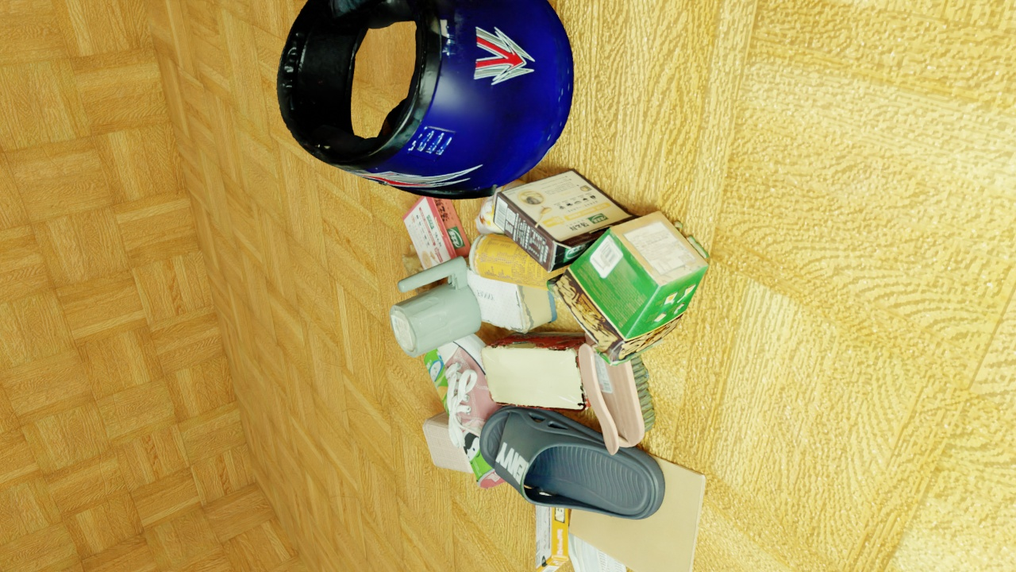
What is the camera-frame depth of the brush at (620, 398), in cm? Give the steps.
Edges: (589, 342), (630, 447)
Actual size parallel to the image plane ≈ 13.2 cm
Apparent size = √((630 − 589)² + (447 − 342)²) = 113 px
Focal length ≈ 730 px
Depth = focal length × actual size / apparent size = 730 × 13.2 / 113 = 85.3 cm
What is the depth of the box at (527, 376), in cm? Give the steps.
Edges: (484, 370), (580, 370)
Actual size parallel to the image plane ≈ 12.2 cm
Apparent size = 580 − 484 = 96 px
Depth = focal length × actual size / apparent size = 730 × 12.2 / 96 = 92.8 cm
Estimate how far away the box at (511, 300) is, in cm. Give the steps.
Edges: (467, 283), (555, 305)
Actual size parallel to the image plane ≈ 12.5 cm
Apparent size = √((555 − 467)² + (305 − 283)²) = 91 px
Depth = focal length × actual size / apparent size = 730 × 12.5 / 91 = 100.3 cm
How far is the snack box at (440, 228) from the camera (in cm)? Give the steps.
Edges: (422, 196), (448, 260)
Actual size parallel to the image plane ≈ 10.5 cm
Apparent size = √((448 − 422)² + (260 − 196)²) = 69 px
Depth = focal length × actual size / apparent size = 730 × 10.5 / 69 = 111.1 cm
